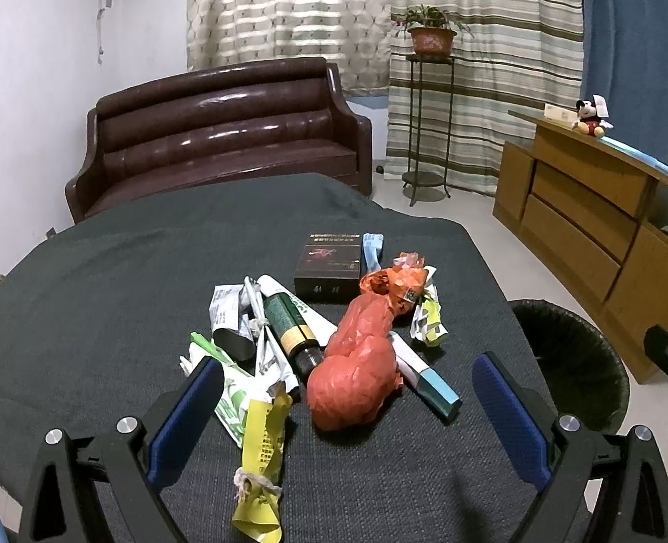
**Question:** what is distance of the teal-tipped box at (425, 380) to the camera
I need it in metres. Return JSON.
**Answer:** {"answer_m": 0.18}

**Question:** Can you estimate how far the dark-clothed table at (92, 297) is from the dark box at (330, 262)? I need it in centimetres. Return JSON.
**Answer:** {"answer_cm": 28}

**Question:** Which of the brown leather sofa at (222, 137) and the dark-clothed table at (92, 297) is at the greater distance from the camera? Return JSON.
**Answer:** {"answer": "brown leather sofa"}

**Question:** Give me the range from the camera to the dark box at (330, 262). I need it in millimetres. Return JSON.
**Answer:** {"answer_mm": 273}

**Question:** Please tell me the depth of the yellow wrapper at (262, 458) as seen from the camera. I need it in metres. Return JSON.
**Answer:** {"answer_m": 0.14}

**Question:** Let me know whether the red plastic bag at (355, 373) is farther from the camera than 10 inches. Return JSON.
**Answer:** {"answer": false}

